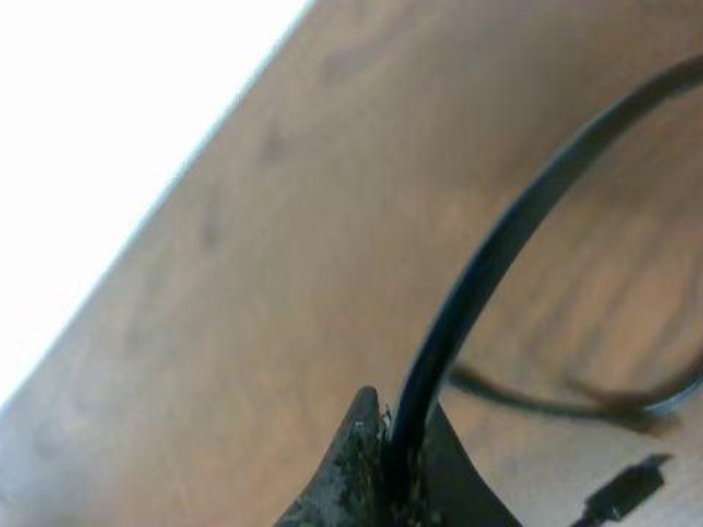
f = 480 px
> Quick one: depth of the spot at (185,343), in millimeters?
402mm
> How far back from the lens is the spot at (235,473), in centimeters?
34.4cm
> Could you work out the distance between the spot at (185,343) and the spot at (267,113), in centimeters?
19.9cm
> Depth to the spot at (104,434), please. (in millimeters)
455mm
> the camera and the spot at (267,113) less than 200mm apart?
No
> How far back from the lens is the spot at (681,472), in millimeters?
187mm
